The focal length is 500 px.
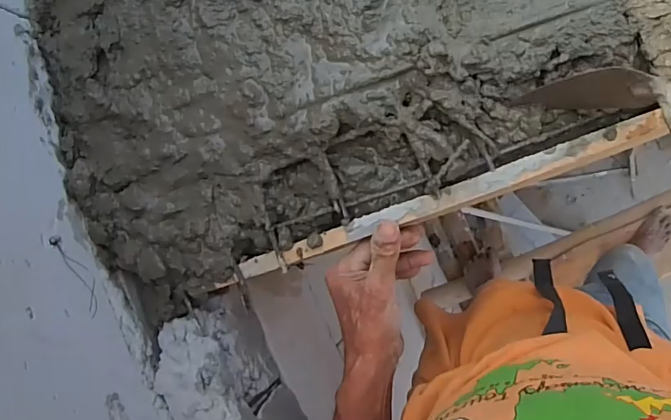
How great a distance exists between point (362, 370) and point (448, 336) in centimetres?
16.9

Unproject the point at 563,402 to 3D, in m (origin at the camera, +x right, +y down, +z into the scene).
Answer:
(0.137, 0.128, 0.280)

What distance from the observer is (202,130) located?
435mm

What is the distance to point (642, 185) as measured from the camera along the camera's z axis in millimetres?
2803

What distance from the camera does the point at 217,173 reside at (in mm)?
444

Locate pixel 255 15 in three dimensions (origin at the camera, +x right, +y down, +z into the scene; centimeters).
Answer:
(-7.7, -16.5, 41.4)

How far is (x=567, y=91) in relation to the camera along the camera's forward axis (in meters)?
0.37

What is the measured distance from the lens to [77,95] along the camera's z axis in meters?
0.46

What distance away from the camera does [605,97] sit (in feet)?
1.16

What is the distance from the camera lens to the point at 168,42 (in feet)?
1.41

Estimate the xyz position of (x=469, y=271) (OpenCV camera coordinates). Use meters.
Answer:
(0.366, 0.174, 1.352)

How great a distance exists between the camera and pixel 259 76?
1.371 feet

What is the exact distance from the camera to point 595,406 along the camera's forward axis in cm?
26.4
